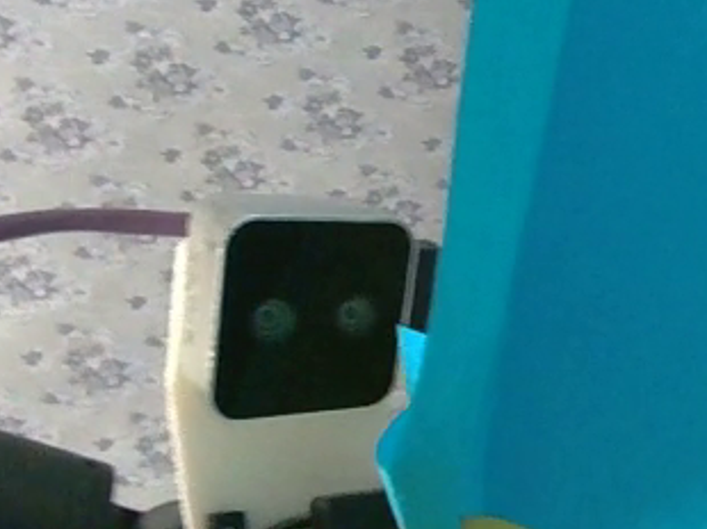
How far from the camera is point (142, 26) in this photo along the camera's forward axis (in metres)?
0.67

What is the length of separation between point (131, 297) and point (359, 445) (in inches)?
20.24

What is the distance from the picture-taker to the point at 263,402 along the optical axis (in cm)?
18.5

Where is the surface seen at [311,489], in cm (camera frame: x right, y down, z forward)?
(-0.9, 4.9, 19.9)

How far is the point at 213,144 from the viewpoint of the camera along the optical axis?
27.01 inches

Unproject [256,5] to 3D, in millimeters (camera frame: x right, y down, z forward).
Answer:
(-72, -195, 673)

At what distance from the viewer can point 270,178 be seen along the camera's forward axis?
2.282 feet

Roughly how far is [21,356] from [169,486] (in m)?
0.15

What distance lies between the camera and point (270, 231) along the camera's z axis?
17.5 cm

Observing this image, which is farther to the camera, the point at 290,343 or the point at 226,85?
the point at 226,85

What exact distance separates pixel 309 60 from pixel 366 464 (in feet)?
1.72

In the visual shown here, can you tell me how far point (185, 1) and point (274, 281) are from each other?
1.763 ft

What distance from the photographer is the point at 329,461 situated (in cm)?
19.8

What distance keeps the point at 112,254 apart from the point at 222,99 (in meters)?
0.14

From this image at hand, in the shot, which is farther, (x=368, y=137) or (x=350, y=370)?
(x=368, y=137)

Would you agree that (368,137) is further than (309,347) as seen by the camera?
Yes

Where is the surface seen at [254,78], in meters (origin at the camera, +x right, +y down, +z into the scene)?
(-0.074, -0.141, 0.681)

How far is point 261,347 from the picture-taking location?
0.18 meters

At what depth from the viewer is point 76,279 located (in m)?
0.68

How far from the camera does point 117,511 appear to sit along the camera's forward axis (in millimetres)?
253
